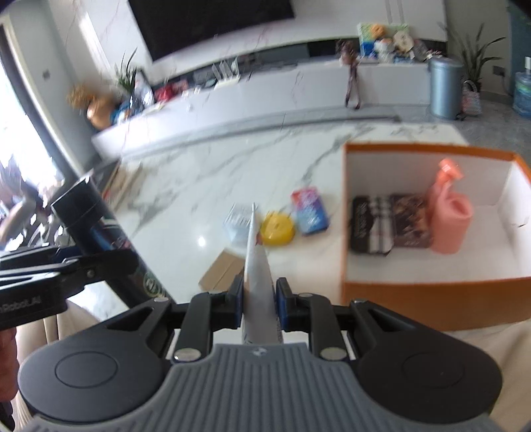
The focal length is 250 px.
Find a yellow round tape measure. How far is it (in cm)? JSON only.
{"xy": [277, 229], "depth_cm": 36.6}
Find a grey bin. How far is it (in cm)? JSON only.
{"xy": [445, 88], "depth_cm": 108.6}
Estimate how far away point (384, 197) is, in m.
0.354
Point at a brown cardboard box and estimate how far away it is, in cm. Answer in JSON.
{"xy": [221, 269], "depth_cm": 29.4}
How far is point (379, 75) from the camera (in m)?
1.344
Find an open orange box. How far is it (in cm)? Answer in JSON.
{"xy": [431, 292], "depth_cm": 17.4}
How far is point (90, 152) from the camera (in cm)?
223.3
